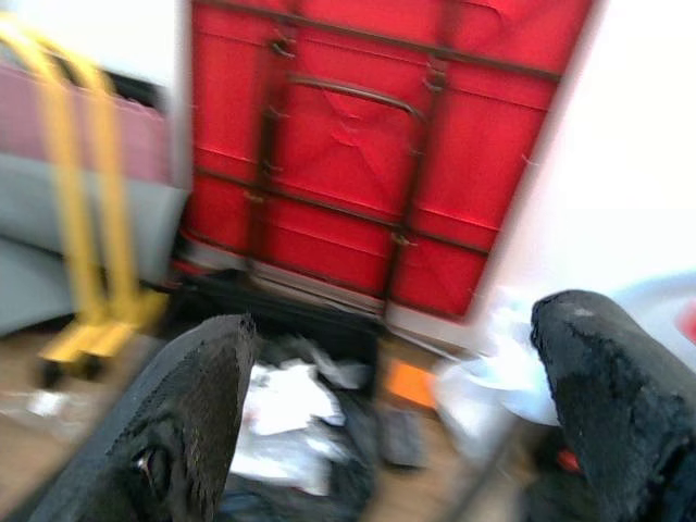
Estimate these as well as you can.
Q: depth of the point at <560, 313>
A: Around 8.8 cm.
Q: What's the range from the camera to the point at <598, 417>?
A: Somewhere near 7.5 cm.
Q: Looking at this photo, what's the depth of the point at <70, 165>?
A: The point at <70, 165> sits about 94.2 cm away.
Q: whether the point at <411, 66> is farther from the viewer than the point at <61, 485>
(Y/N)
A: Y
